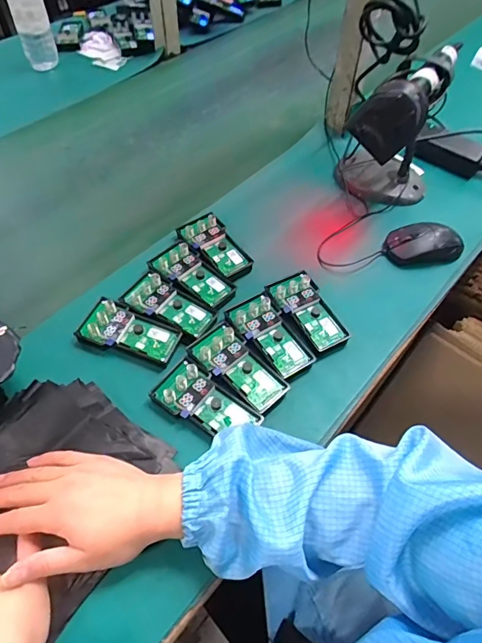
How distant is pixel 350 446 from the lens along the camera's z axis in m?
0.412

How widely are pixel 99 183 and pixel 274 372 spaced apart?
1.545 ft

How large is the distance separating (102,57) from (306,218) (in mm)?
676

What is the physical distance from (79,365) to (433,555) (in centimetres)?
40.1

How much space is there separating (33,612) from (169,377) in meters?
0.238

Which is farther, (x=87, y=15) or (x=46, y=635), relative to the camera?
(x=87, y=15)

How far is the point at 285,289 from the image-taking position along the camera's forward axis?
57.5cm

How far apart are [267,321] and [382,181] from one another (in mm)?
371

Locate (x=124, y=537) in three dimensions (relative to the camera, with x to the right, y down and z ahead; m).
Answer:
(-0.097, 0.180, 0.372)

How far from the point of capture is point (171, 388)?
19.27 inches

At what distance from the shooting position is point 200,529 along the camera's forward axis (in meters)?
0.370

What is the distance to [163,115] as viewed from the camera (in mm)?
867

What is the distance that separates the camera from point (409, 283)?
0.622 meters

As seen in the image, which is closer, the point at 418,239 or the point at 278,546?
the point at 278,546

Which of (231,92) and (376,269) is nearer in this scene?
(376,269)

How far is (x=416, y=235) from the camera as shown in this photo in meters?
0.638

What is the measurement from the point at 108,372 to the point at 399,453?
0.326 metres

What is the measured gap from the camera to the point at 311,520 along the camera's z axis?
0.383 meters

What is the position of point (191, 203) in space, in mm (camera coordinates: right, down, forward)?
(-80, -190, 723)

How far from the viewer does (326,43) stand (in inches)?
40.46

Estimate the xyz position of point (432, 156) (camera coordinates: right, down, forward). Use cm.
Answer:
(35.2, -30.2, 81.9)

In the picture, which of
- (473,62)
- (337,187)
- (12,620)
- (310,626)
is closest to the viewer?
(12,620)

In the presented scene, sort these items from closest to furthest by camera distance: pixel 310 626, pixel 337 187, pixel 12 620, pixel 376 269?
1. pixel 12 620
2. pixel 310 626
3. pixel 376 269
4. pixel 337 187
